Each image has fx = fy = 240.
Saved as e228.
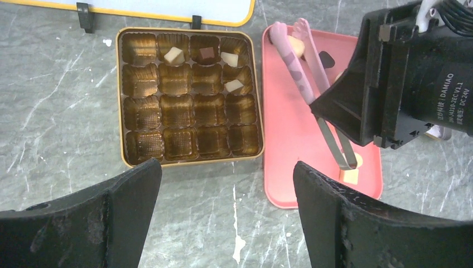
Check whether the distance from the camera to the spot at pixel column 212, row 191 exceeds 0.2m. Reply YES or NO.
YES
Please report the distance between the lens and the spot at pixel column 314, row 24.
0.448m
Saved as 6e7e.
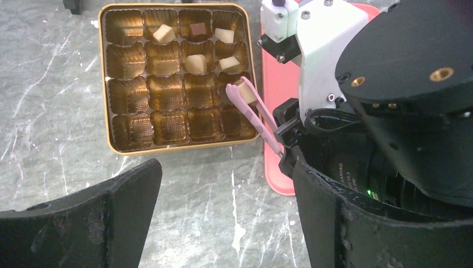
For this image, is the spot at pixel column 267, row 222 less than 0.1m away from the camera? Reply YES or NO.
NO
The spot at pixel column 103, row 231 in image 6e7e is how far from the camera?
0.085m
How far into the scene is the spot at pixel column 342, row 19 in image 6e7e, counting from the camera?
0.139m
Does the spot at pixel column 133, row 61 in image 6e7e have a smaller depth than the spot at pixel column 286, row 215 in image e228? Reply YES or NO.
YES
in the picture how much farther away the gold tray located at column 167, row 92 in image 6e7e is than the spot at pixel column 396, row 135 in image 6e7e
0.251m
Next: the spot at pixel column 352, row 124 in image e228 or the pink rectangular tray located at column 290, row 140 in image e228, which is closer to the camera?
the spot at pixel column 352, row 124 in image e228
